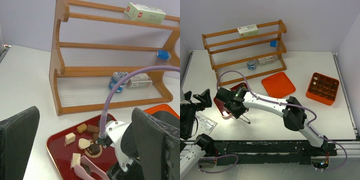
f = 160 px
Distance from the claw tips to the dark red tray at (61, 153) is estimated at 335 mm.
